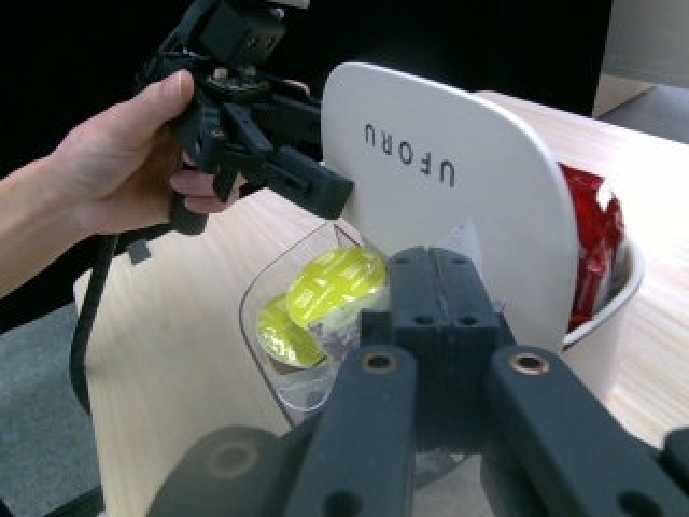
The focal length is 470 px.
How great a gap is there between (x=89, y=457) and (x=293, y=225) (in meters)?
1.080

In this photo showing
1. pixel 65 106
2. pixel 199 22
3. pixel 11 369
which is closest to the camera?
pixel 199 22

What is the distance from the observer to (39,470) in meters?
1.256

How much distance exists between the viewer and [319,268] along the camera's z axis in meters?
0.250

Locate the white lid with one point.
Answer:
(438,184)

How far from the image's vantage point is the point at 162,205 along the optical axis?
32.2 cm

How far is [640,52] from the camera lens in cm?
152.8

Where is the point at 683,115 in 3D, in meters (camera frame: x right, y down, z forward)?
(1.283, -0.543, 1.649)

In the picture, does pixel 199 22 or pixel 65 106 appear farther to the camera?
pixel 65 106

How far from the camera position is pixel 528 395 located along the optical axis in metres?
0.062

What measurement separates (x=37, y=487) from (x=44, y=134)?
2.815 feet

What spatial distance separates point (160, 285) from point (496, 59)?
3.722 feet

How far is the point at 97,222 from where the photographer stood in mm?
304

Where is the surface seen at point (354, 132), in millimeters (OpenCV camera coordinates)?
(5, -58, 217)

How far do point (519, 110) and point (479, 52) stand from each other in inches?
31.40

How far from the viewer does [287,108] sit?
0.981 ft

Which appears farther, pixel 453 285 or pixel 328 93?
pixel 328 93

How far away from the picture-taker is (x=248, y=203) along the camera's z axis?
1.905 feet

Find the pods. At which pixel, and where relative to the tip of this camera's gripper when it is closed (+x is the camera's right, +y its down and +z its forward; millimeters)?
(339, 283), offset (-21, 6, 127)
